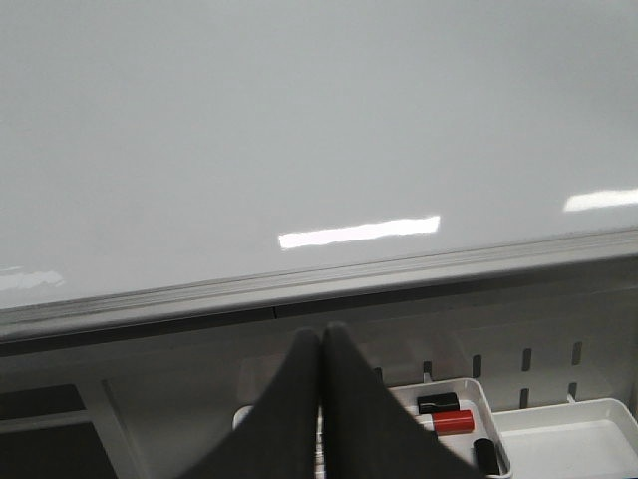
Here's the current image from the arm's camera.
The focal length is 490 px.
1. The spot at (x=32, y=16) is how far from the spot at (x=512, y=187)? Report lengths in cm. Return JSON.
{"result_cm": 33.0}
2. Can you tell me which is farther away, the spot at (x=320, y=387) or the spot at (x=337, y=214)? Return JSON.
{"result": "spot at (x=337, y=214)"}
3. I'd like the distance from the camera to the spot at (x=457, y=263). Report lengths in cm. Return JSON.
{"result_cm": 30.5}
4. the spot at (x=436, y=419) further than 74 cm from cam
Return JSON.
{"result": false}
5. What's the camera's distance to the spot at (x=512, y=187)? Report lengths in cm. Return JSON.
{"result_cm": 30.8}
6. What's the straight distance from the spot at (x=320, y=387) over to the spot at (x=457, y=263)? Report lengths in cm. Return JSON.
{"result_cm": 23.1}
7. Estimate depth: the spot at (x=32, y=16). Report lengths in cm. Return JSON.
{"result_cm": 32.3}
8. dist the spot at (x=436, y=419) to the spot at (x=337, y=214)? Report lengths in cm. Return JSON.
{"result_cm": 18.7}
